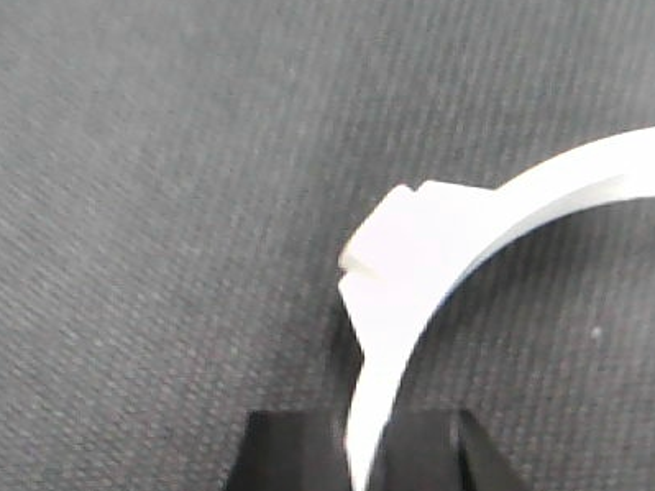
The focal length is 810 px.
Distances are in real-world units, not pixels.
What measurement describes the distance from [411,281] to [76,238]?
6.6 cm

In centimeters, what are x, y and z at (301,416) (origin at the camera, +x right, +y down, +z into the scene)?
(-0.3, 2.2, 10.6)

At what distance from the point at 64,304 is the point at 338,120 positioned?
60 mm

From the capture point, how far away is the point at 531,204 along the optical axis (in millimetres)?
117

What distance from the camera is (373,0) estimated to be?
0.157 m

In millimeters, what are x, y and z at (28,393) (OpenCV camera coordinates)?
(-52, 26, 145)

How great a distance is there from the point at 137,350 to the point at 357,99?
0.200ft

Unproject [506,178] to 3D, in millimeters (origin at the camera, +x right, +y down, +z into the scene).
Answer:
(33, -12, 148)

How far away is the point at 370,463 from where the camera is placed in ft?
0.342

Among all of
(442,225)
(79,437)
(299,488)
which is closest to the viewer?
(299,488)

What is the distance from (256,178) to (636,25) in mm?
77

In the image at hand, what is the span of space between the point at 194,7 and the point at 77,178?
0.040 metres

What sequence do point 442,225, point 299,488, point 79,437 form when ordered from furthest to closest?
point 79,437 > point 442,225 > point 299,488

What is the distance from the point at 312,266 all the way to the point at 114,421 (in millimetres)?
44

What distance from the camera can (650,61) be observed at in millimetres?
151

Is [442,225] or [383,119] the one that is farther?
[383,119]

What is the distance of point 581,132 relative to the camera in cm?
14.9

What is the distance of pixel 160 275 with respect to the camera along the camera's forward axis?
0.485 feet

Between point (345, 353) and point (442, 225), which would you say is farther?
point (345, 353)

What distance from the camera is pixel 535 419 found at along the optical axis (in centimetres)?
13.9

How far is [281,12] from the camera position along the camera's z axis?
0.157 meters

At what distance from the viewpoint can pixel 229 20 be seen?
0.517 feet

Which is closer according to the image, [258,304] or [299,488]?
[299,488]
